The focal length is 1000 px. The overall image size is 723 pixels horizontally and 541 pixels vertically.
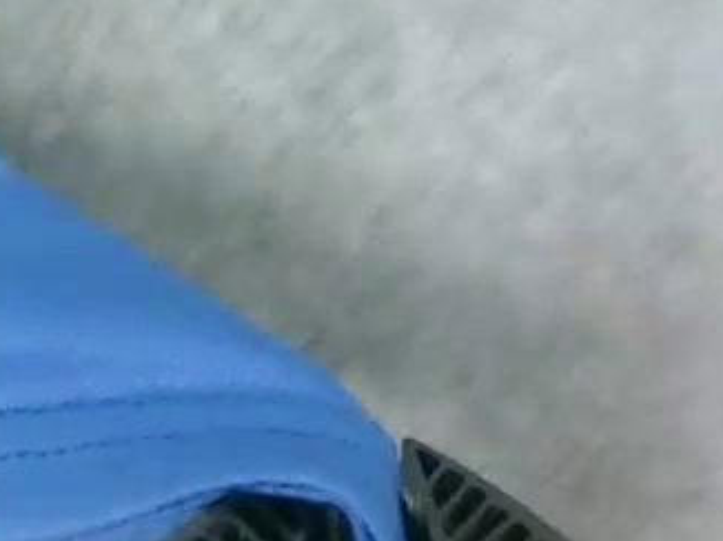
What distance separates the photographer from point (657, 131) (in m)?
0.358

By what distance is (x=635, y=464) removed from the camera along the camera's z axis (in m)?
0.348

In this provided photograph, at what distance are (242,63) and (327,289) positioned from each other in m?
0.073

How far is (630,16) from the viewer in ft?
1.166

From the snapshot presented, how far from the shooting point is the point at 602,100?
13.78 inches

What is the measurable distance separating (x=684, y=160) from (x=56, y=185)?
0.216 meters

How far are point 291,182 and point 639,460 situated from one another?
157 millimetres

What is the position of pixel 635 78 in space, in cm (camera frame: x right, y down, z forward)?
(9.8, -6.9, 35.5)

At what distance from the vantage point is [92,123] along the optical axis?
0.293 meters

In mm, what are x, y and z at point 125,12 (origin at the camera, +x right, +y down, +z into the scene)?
(-68, -75, 298)

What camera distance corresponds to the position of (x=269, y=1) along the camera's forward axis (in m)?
0.312

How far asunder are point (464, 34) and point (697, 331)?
5.36 inches

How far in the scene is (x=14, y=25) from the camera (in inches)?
11.31

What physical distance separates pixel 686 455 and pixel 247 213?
180mm

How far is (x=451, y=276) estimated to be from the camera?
1.075ft

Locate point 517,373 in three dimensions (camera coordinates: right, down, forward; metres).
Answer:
(0.053, 0.035, 0.334)

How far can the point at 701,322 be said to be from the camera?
361mm

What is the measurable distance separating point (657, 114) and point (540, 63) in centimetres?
5.0
